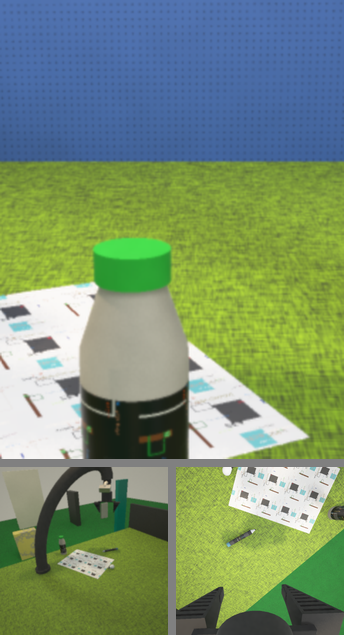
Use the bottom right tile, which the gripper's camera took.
If I drew a straight line from the marker at (240, 538) to the bulb at (227, 470), how long would it be?
Answer: 0.197 m
What's the straight distance from the point at (240, 576) over to the point at (332, 473)?
Answer: 0.463 m
What distance is the point at (332, 473) from the camera at?
Answer: 0.374 m
Say whether the point at (282, 508) sits closer to the lens than the point at (237, 598) does.
Answer: yes
I want to know how far the bulb at (227, 470) is from the camera.
Answer: 0.318 m
